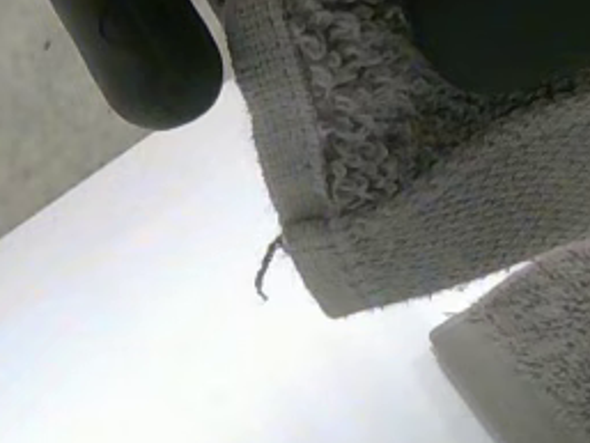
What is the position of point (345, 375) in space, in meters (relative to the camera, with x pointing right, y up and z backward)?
(0.025, -0.073, -0.445)

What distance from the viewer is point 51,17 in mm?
676

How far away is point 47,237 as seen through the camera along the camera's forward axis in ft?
2.214

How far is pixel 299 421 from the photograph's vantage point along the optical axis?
441 mm

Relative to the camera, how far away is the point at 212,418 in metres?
0.471

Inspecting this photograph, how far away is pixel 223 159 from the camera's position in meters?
0.646

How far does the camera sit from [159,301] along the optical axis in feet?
1.839

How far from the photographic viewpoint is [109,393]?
0.522m

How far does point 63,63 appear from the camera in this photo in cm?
69.0

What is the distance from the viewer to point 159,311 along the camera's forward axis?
1.821 ft

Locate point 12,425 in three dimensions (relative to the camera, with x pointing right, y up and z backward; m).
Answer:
(-0.155, -0.112, -0.540)

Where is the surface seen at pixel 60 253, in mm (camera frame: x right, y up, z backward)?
(-160, -20, -652)

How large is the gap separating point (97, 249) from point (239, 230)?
11.8 centimetres
